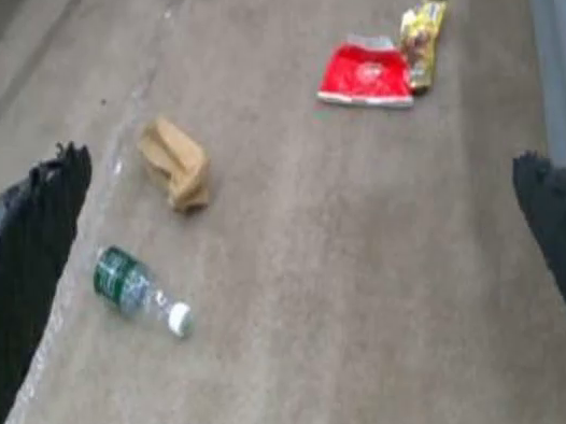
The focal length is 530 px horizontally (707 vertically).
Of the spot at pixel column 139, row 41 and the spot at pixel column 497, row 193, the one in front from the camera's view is the spot at pixel column 497, row 193.
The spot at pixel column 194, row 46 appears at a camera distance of 113 centimetres.
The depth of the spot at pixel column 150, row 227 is 86 centimetres.
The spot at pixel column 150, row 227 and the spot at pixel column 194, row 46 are 40 centimetres apart.
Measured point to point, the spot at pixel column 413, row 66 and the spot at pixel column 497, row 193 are 26 centimetres apart.
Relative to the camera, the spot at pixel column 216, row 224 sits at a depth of 84 centimetres.
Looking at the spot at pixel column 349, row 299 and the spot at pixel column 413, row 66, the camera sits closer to the spot at pixel column 349, row 299.
